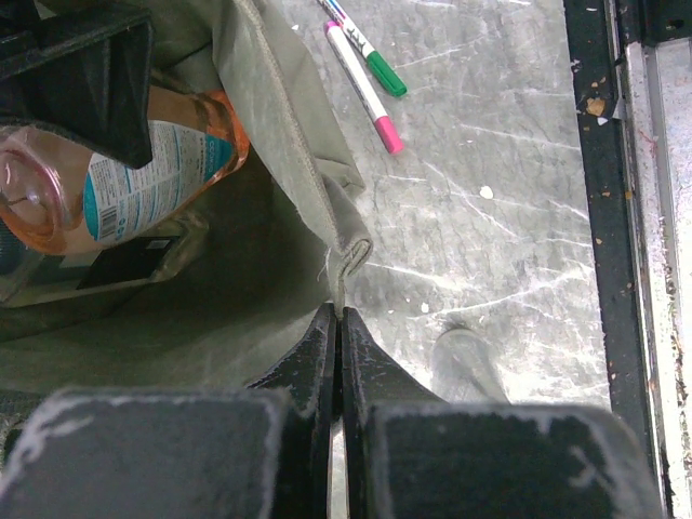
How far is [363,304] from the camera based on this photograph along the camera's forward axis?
368mm

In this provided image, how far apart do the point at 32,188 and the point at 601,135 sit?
381mm

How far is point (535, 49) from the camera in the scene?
0.324 m

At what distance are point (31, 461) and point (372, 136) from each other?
0.350 metres

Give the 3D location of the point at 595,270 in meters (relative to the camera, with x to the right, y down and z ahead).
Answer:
(0.203, 0.007, 0.340)

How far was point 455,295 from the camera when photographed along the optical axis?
350mm

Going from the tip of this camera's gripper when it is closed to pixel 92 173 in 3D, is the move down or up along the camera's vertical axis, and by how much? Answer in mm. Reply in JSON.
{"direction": "up", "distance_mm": 62}

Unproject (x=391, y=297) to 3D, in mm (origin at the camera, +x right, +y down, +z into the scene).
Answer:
(40, 30, 362)

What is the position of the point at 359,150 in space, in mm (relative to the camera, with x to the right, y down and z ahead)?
(12, -95, 360)

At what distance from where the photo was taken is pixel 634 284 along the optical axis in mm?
333

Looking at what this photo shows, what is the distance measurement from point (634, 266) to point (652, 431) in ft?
0.434

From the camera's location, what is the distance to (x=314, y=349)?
10.1cm

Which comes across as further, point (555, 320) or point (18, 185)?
point (555, 320)

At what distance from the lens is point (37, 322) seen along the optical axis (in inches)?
10.73

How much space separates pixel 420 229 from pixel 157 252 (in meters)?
0.217

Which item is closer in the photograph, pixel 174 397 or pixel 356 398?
pixel 174 397

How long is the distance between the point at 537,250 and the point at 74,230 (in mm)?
313

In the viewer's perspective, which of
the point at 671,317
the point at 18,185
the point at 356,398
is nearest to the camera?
the point at 356,398

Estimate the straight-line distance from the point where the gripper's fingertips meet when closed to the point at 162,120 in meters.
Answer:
0.164

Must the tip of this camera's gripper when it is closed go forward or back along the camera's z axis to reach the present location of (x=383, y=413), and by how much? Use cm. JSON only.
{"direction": "back", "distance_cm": 11.4}

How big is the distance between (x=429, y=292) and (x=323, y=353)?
267mm

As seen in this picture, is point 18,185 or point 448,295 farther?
point 448,295

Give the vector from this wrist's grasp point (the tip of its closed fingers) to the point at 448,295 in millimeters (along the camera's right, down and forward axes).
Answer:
(84, 9, 202)

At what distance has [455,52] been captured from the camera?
33.7cm

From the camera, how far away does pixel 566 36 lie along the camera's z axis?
31.9 cm

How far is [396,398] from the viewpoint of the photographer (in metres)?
0.074

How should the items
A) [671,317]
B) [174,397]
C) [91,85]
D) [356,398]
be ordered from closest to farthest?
[174,397], [356,398], [91,85], [671,317]
